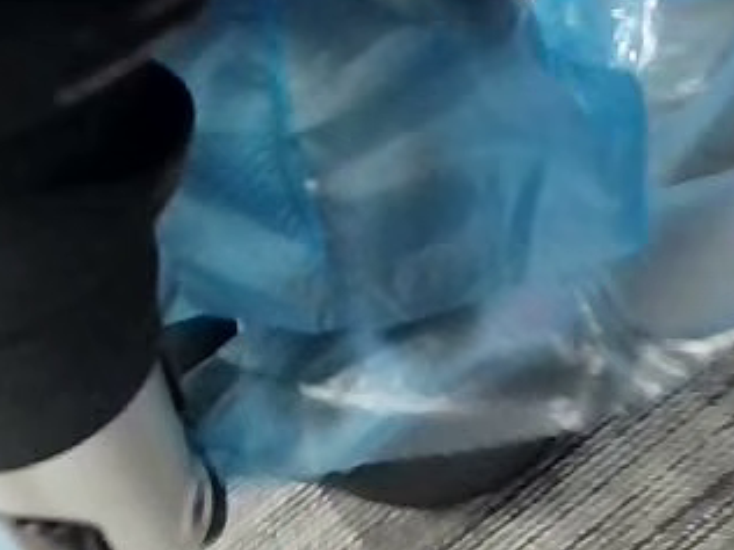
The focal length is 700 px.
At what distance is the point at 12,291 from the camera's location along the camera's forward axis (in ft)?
0.233

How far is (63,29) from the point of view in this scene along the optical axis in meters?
0.056

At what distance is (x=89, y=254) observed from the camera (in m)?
0.074

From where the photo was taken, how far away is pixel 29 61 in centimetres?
5.6

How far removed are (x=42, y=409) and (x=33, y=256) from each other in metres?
0.030

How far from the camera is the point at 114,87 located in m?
0.068

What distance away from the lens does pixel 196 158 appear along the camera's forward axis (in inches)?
3.55

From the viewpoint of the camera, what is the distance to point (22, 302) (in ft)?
0.240

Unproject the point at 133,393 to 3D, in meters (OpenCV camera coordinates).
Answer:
(-0.033, 0.017, 0.095)

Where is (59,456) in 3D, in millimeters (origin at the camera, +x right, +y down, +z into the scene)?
(-45, 27, 99)

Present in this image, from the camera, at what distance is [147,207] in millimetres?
76

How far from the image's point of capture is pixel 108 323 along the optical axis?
8.3 centimetres

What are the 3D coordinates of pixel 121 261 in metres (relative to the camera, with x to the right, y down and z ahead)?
(-0.028, -0.002, 0.078)
